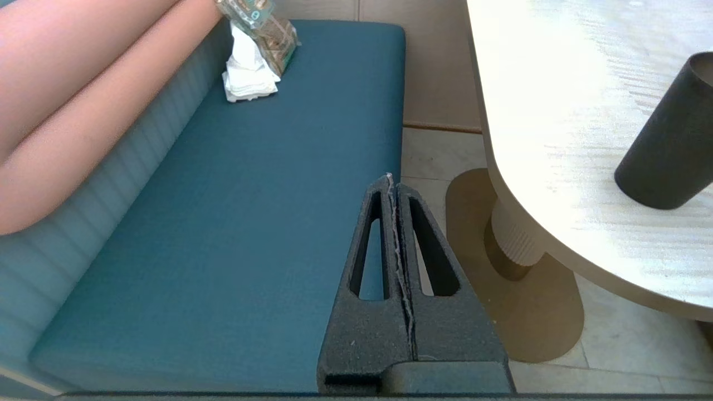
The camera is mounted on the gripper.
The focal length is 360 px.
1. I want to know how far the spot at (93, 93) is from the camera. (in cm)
approx. 61.6 centimeters
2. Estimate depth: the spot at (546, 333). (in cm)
approx. 103.1 centimeters
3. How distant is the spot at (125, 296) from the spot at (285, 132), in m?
approx. 0.498 meters
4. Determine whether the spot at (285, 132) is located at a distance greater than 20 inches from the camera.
yes
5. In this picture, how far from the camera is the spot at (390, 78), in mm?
approx. 1102 millimeters
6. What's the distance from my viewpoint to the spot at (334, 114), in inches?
approx. 38.1 inches
